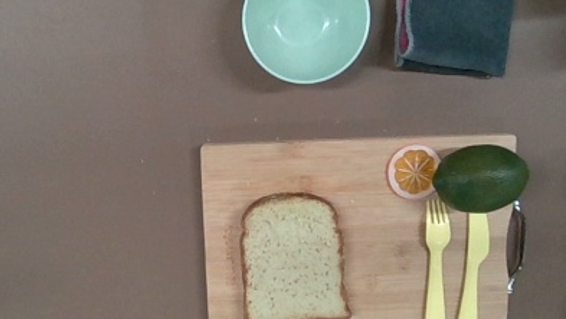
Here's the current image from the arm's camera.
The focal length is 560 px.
Q1. Planning a pinch grasp: is the avocado narrower than the 100 mm finger gap?
A1. yes

Q2. What's the length of the vector from the fork seen at (438, 236) to the orange slice seen at (412, 166)? In millimeters, please. No need to be exact. Digits only.
A2. 79

Q3. Guess how far the avocado is from the lens. In millimeters, please. No need to be exact. Digits only.
A3. 523

